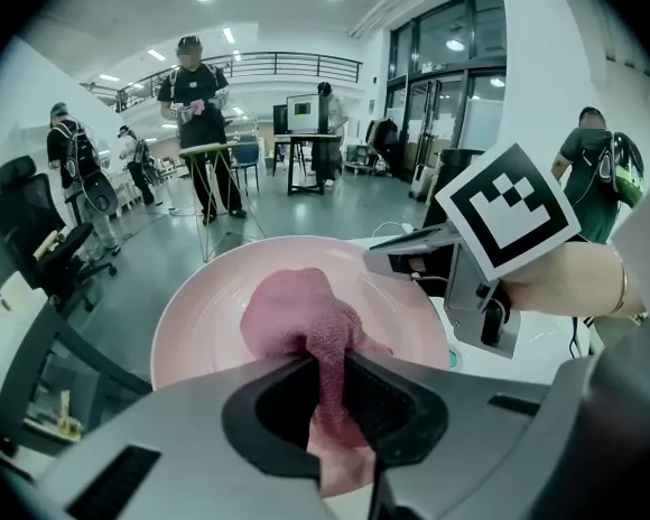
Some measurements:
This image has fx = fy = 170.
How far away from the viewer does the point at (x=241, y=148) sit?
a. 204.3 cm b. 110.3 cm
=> a
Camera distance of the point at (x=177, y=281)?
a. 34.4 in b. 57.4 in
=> a
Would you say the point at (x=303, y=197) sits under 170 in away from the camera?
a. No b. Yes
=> b
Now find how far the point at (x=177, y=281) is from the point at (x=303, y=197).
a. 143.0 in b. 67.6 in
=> b
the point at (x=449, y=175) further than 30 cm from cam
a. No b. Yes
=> a
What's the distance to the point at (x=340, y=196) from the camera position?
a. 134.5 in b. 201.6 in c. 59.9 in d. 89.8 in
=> d
